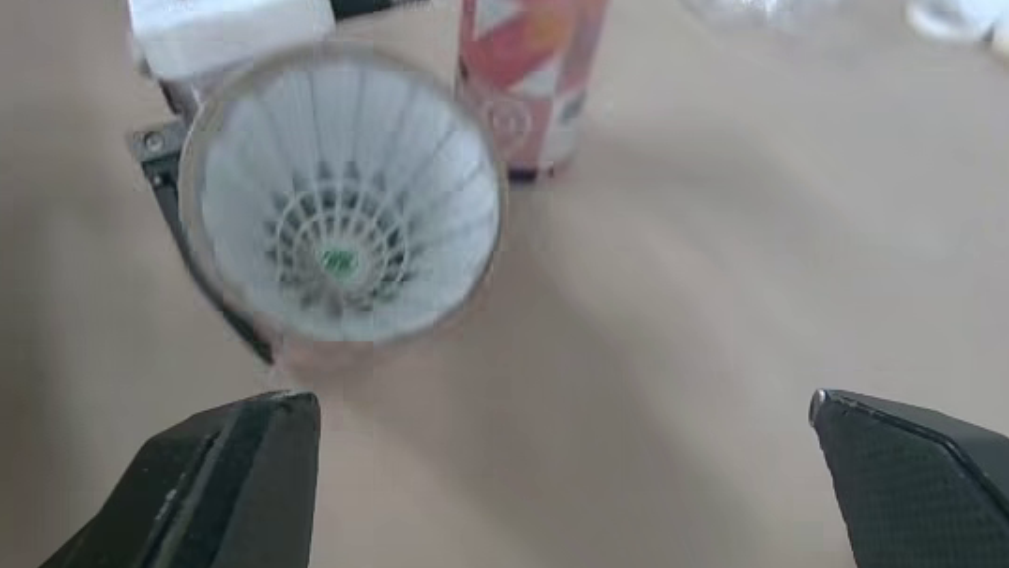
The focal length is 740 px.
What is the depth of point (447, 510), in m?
0.25
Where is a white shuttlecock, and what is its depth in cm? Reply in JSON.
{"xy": [346, 190], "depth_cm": 17.7}
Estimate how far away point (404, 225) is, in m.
0.18
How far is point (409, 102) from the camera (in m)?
0.17
